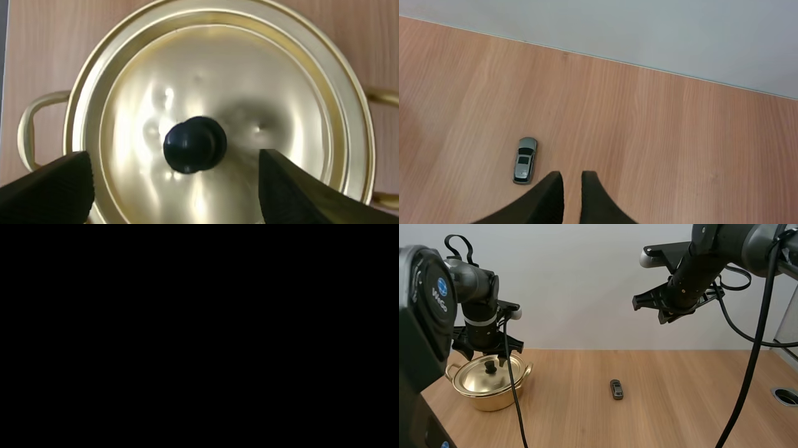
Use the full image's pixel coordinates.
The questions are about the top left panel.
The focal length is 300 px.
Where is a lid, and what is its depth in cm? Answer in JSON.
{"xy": [264, 80], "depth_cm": 15.8}
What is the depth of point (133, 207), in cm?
17.3
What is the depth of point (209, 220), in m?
0.16
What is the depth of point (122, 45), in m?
0.18
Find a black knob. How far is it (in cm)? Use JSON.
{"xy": [194, 144], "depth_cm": 13.4}
